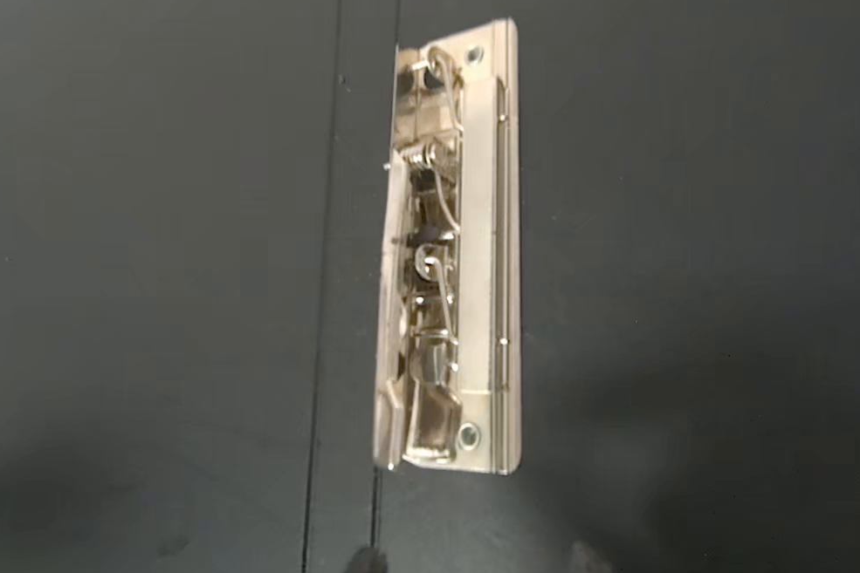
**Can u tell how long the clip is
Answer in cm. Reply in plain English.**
Maybe 10.1 cm.

